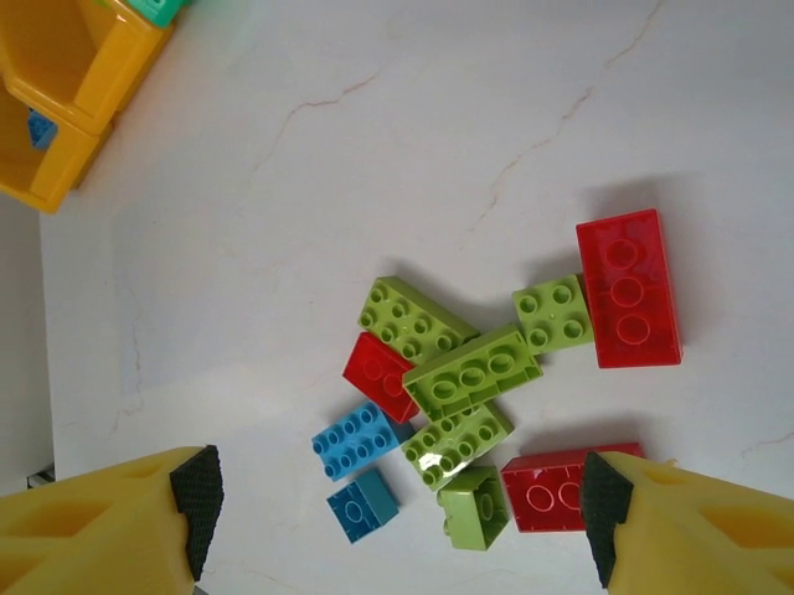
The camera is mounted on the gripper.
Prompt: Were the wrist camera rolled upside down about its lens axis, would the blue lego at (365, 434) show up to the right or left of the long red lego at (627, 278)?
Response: Right.

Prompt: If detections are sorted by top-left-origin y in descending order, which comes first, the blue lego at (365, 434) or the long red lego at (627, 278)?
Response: The blue lego.

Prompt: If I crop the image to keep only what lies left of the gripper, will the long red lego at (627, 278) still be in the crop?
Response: No.

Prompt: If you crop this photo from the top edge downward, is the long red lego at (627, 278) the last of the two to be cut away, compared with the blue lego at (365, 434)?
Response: No.

